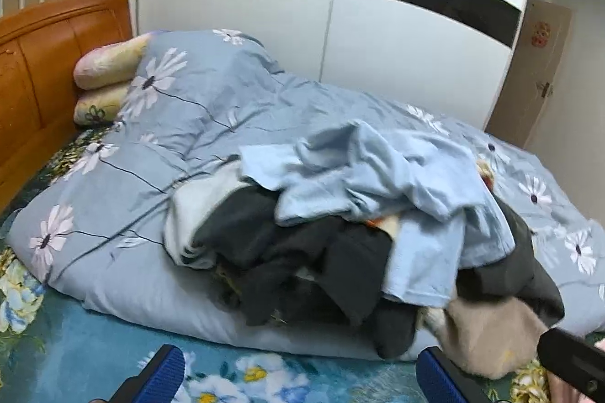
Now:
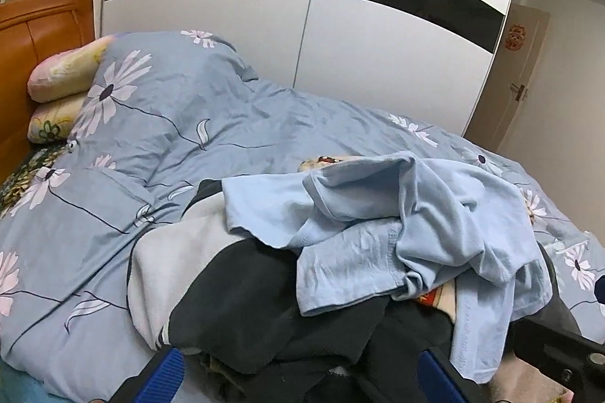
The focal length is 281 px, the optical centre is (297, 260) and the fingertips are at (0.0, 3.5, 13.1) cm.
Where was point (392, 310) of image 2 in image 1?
[346, 229]
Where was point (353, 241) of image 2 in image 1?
[318, 180]
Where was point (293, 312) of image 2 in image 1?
[273, 226]
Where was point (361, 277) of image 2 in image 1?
[320, 201]
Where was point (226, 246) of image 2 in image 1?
[237, 188]
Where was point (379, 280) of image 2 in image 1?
[332, 204]
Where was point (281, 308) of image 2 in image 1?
[267, 225]
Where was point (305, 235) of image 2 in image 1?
[289, 179]
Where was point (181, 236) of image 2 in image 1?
[207, 185]
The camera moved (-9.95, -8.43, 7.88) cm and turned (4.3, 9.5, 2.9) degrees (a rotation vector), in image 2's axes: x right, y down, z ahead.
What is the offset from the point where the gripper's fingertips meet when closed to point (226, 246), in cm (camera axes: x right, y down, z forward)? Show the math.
Same point in image 1: (237, 188)
Lens distortion: too large to triangulate
Depth ≈ 22.6 cm
Right of the camera = (x − centre x) × depth / focal length = (226 − 297) × 22.6 / 281 = -5.7 cm
Down from the camera = (y − centre y) × depth / focal length = (246 − 260) × 22.6 / 281 = -1.1 cm
From the fingertips = (right, down, depth) − fingertips = (-5.7, -1.1, 22.6) − (0.0, 3.5, 13.1) = (-5.7, -4.6, 9.5) cm
Would the fingertips close on that exact spot? no
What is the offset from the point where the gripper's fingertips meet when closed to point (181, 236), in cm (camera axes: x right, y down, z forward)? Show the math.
Same point in image 1: (207, 185)
Lens distortion: too large to triangulate
Depth ≈ 25.3 cm
Right of the camera ≈ -11.1 cm
Down from the camera ≈ -2.4 cm
From the fingertips = (right, down, depth) − fingertips = (-11.1, -2.4, 25.3) − (0.0, 3.5, 13.1) = (-11.1, -5.9, 12.2) cm
Would the fingertips close on that exact spot? no
